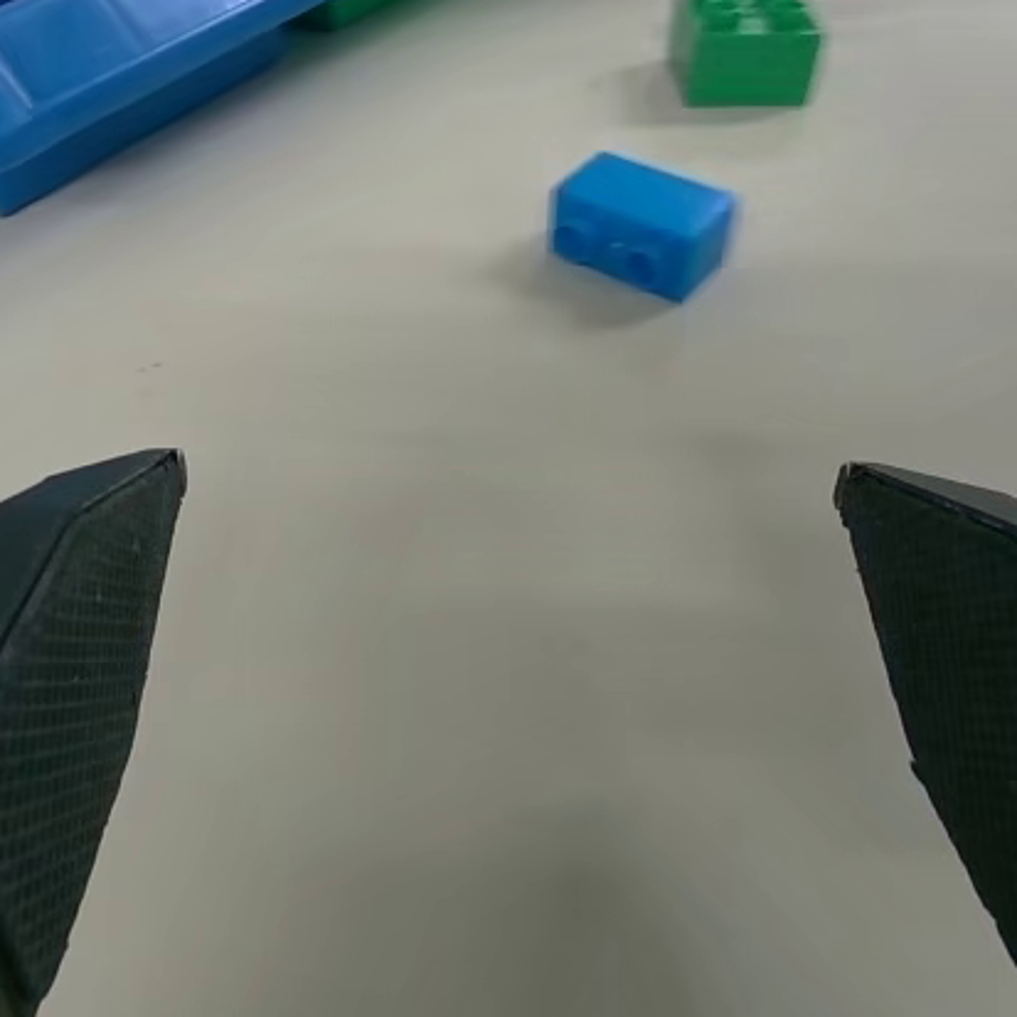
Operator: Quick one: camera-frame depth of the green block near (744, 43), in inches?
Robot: 9 in
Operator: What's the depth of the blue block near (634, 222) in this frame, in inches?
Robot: 7 in
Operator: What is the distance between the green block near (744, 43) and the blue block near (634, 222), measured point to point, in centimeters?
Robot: 9 cm
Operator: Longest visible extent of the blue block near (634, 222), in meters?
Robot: 0.03 m
